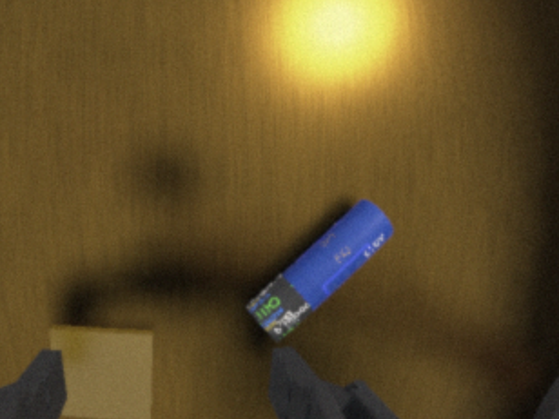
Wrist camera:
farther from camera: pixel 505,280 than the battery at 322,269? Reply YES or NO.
YES
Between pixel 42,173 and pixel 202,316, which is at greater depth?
pixel 202,316
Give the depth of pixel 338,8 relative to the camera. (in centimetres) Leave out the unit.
17.6
